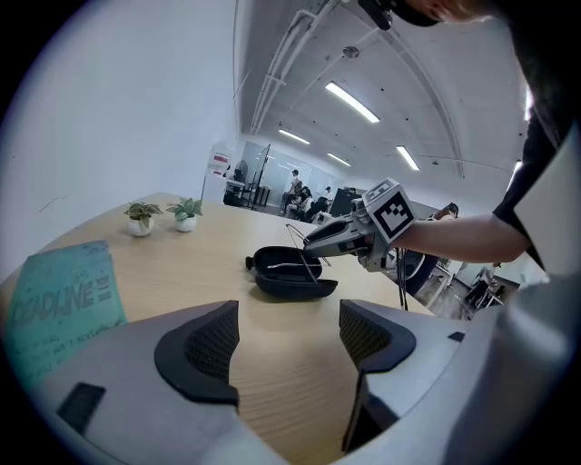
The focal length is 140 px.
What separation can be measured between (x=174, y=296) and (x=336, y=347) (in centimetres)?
24.6

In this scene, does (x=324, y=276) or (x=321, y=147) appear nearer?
(x=324, y=276)

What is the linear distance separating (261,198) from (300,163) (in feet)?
6.35

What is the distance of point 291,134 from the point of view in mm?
4323

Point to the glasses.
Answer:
(310,269)

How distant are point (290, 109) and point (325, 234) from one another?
5066mm

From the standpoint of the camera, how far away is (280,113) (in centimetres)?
381.3

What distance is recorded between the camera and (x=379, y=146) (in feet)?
12.16

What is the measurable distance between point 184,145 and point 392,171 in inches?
218.65

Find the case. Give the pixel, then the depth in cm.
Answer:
(289, 276), 28.2 cm

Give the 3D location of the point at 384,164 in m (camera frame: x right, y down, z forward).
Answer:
(3.324, -2.390, 4.024)

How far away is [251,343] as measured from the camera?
13.8cm

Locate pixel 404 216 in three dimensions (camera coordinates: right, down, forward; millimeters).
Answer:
(168, -23, 169)

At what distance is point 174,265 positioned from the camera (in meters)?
0.20

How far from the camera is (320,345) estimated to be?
15.9cm

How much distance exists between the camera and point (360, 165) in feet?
14.99

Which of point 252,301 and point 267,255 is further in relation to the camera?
point 267,255

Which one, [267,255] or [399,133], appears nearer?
[267,255]

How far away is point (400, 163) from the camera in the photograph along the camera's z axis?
12.010 ft
